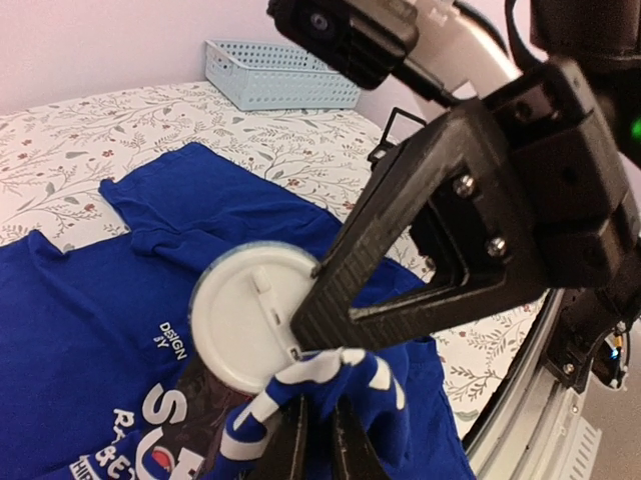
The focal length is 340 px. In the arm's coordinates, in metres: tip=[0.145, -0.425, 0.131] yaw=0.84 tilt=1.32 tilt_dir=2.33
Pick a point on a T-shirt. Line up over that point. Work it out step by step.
T-shirt: at (96, 347)
Spot straight below the gripper: (318, 407)
Gap right in the image ≈ -0.124 m
Gap up in the image ≈ 0.061 m
Image right, in the arm's axes = (cos(yaw), sin(yaw)) = (cos(0.84), sin(0.84)) = (0.667, 0.745)
Image up, in the arm's axes = (-sin(yaw), cos(yaw)) = (-0.745, 0.667)
Move = gap right × image right + gap up × image up = -0.124 × (0.667, 0.745) + 0.061 × (-0.745, 0.667) = (-0.128, -0.052) m
New position = tip + move = (0.145, -0.425) + (-0.128, -0.052) = (0.017, -0.477) m
Distance to move = √((-0.128)² + (-0.052)²) = 0.138 m
Lined up to begin with (within 0.02 m)? 0.138 ≥ 0.02, so no
